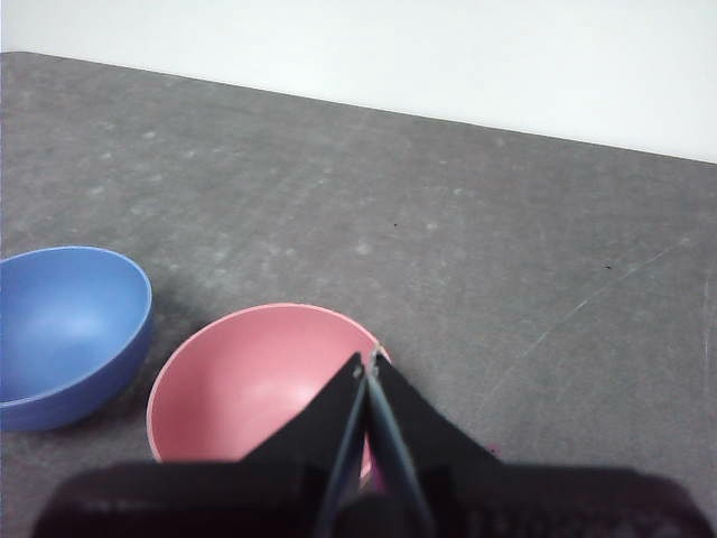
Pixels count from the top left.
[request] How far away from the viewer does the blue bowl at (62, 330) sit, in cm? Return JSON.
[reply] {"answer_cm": 40.9}
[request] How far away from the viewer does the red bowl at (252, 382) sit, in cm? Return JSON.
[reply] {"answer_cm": 37.0}
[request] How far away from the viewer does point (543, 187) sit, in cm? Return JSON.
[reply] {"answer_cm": 63.9}
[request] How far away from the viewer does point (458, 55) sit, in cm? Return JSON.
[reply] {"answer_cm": 71.6}
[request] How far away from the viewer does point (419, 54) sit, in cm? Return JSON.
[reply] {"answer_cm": 73.0}
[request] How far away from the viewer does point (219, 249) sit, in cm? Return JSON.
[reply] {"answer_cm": 51.6}
